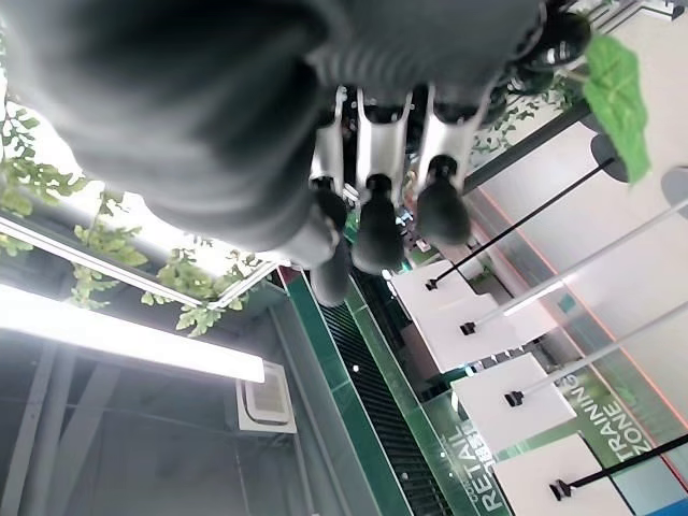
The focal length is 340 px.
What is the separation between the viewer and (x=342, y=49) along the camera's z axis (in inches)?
2.57

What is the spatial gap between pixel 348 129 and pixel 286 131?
63 millimetres

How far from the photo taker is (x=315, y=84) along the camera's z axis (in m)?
0.066

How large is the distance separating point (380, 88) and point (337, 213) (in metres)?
0.043

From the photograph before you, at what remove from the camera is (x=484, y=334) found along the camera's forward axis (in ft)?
4.956

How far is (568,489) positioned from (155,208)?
1.290 meters

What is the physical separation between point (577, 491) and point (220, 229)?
4.226 feet

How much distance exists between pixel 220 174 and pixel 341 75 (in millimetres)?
33

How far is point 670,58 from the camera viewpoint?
3.681ft

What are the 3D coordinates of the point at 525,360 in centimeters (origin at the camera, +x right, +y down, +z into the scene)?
(75.0, 32.6, 132.6)

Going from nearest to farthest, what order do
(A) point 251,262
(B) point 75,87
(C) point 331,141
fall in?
(B) point 75,87, (C) point 331,141, (A) point 251,262

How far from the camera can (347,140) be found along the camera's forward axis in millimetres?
122

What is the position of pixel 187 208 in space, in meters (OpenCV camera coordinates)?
(-0.029, -0.014, 0.070)

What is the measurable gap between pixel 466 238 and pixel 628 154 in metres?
0.213

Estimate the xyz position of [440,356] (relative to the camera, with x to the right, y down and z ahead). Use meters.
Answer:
(0.456, 0.333, 1.417)

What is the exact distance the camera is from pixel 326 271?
0.397 ft

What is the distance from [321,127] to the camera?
0.339 ft

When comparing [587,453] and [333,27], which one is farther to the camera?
[587,453]

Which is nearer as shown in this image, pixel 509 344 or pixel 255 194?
pixel 255 194

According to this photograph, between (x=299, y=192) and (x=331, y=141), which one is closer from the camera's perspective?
(x=299, y=192)

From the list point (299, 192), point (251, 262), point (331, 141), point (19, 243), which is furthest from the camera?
point (251, 262)

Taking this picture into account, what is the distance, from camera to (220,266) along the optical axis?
1.222 meters

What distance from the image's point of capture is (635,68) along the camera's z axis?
0.683ft
